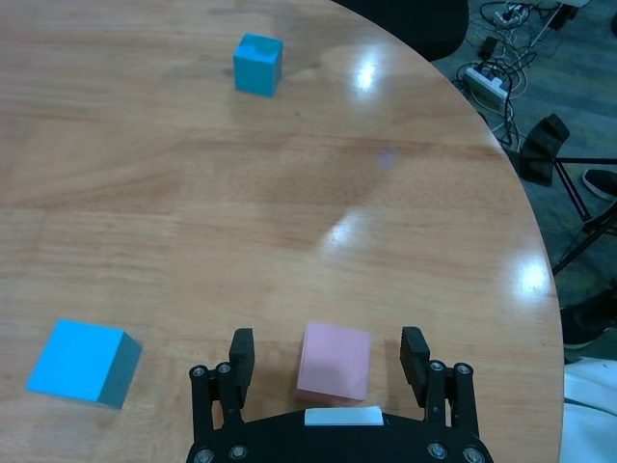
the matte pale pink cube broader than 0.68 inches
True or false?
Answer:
true
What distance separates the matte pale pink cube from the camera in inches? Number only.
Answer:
6.5
